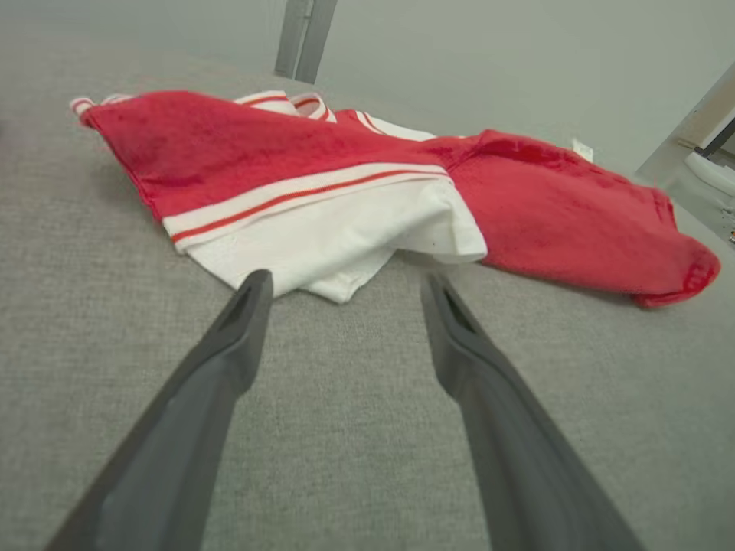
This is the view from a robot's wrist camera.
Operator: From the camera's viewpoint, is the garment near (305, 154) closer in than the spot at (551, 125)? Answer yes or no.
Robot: yes
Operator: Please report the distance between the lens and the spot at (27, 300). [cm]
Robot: roughly 12.8 cm
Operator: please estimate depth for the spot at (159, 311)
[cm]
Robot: roughly 14.6 cm
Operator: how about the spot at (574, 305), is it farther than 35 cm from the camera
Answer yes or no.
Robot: no
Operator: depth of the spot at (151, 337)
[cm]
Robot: roughly 13.9 cm
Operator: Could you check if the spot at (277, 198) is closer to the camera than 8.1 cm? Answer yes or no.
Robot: no
